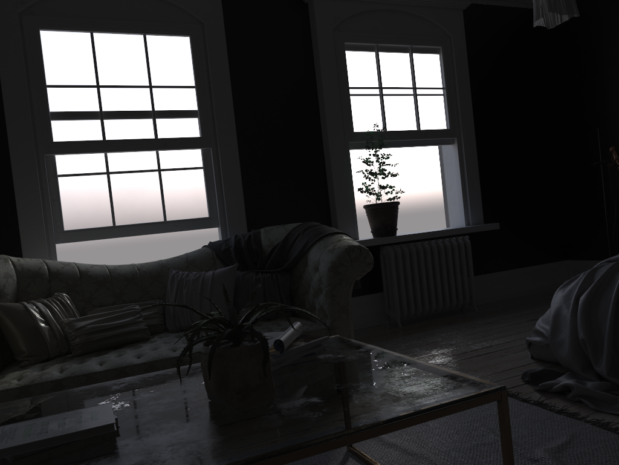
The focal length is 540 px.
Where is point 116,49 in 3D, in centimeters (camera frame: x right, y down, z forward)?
(-164, -164, 455)

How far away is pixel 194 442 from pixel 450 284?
4543 millimetres

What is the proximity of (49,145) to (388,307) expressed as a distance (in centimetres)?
342

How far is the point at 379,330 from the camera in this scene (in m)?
5.32

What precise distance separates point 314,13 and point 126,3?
176 cm

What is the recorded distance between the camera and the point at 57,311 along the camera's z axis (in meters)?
3.49

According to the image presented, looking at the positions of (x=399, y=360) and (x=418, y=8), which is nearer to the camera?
(x=399, y=360)

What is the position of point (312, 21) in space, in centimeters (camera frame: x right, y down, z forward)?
(3, -219, 531)

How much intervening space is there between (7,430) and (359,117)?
15.1 feet

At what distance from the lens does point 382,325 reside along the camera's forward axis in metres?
5.55

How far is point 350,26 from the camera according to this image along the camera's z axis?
545 centimetres

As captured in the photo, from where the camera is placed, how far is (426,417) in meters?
1.46

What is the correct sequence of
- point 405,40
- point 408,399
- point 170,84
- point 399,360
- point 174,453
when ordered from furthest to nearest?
point 405,40 > point 170,84 > point 399,360 > point 408,399 > point 174,453

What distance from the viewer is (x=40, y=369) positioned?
313cm

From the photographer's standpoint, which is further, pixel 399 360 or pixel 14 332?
pixel 14 332

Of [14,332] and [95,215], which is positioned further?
[95,215]

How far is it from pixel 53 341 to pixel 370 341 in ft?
8.68

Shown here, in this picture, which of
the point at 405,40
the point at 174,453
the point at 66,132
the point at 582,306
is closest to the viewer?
the point at 174,453

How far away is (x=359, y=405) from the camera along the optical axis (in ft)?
5.07

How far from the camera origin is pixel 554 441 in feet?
7.96

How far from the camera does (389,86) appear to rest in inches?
222

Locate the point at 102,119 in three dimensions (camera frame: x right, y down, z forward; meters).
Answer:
(-1.73, -1.03, 4.49)

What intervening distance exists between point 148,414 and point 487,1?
629 cm
